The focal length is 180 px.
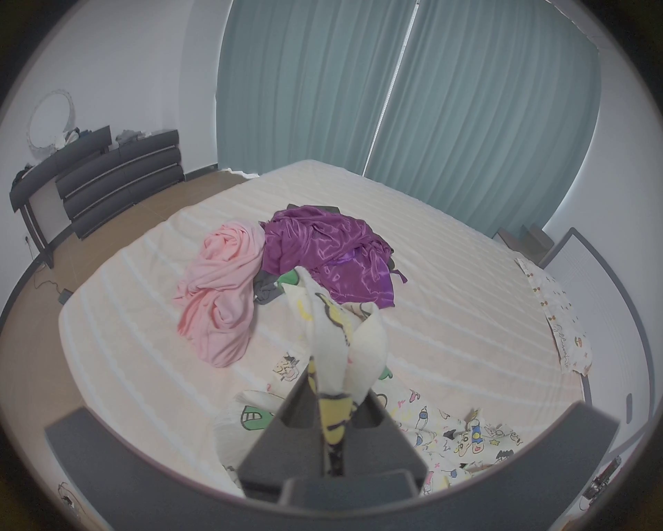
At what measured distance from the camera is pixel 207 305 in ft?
0.75

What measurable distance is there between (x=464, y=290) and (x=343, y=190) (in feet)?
2.19

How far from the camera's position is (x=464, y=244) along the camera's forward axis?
0.74m

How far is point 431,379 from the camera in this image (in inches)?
11.11

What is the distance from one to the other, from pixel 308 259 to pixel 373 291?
0.15 m

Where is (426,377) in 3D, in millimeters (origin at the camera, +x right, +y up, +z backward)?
(185, -216, -285)

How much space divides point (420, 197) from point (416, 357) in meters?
1.33

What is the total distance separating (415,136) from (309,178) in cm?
86.8

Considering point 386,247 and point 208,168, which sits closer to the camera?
point 386,247

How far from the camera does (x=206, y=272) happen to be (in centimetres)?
25.3

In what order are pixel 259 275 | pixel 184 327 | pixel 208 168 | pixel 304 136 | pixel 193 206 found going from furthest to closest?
pixel 208 168, pixel 304 136, pixel 193 206, pixel 259 275, pixel 184 327

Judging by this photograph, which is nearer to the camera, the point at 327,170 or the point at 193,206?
the point at 193,206

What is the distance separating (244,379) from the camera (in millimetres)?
230

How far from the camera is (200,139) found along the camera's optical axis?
135.1 cm

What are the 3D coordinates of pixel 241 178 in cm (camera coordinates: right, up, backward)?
(-93.1, 91.2, -165.7)

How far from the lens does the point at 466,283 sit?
52.4 centimetres

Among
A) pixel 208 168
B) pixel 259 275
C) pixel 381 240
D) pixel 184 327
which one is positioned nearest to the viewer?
pixel 184 327

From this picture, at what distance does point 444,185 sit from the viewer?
3.794 ft

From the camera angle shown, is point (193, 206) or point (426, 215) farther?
point (426, 215)

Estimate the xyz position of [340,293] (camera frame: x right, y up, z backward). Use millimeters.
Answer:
(22, -59, -375)

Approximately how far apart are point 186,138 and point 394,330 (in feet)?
7.33

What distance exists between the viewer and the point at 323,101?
1.05 m

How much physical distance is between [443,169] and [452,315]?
1198 mm
